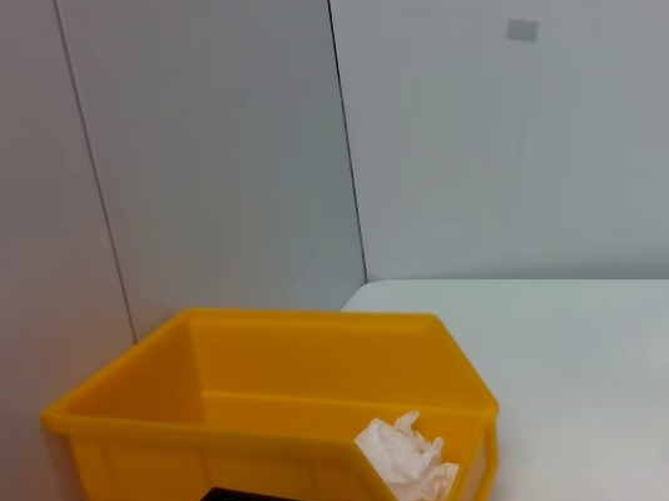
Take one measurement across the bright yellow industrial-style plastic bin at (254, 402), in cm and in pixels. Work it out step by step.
Physical size ~ 25.5 cm
Edges: (43, 413), (496, 413)
Size in the image = 496 - 43 = 453 px
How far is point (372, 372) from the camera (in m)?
0.490
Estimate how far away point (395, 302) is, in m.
0.813
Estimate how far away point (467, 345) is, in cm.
69.5
